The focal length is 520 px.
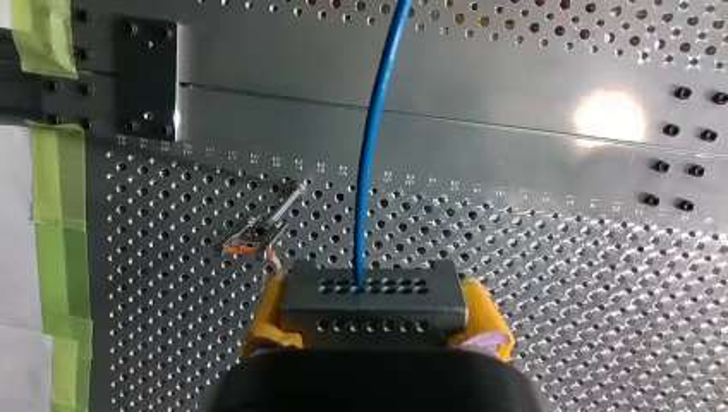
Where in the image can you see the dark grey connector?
(373, 299)

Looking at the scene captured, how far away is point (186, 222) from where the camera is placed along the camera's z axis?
1.578 ft

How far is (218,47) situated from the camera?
1.427 ft

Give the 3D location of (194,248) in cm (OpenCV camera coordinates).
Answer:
(-16.2, 2.6, 49.0)

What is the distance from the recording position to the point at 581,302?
0.480 m

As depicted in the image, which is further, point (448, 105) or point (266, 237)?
point (448, 105)

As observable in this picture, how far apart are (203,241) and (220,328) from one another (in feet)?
0.297

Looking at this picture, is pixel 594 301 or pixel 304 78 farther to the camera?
pixel 594 301

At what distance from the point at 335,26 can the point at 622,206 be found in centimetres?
28.9

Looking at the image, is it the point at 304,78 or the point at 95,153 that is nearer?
the point at 304,78

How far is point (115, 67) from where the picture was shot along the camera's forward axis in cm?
44.4

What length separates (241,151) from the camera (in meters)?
0.459

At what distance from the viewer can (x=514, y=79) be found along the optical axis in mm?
426

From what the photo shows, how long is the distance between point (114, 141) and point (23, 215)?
0.122 metres

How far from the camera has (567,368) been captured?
0.497 m

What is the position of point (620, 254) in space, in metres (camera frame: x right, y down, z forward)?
(0.226, 0.031, 0.462)

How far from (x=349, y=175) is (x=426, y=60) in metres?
0.117

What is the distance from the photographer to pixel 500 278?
18.74 inches
